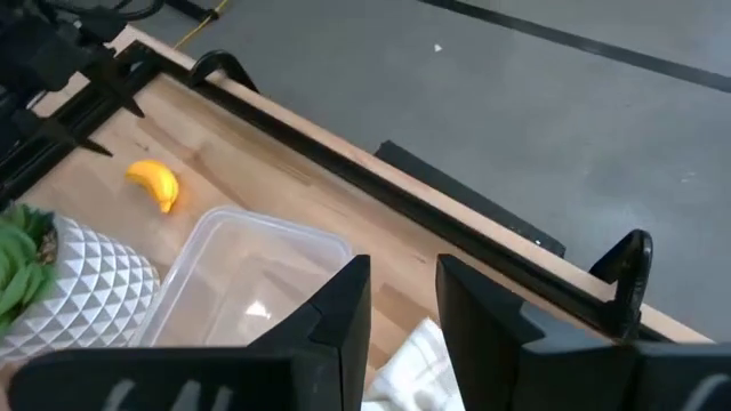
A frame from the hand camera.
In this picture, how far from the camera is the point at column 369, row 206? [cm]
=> 42 centimeters
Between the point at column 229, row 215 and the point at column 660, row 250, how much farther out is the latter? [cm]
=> 78 centimeters
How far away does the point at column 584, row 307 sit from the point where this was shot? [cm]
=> 32 centimeters
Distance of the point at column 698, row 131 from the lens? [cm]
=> 131 centimeters
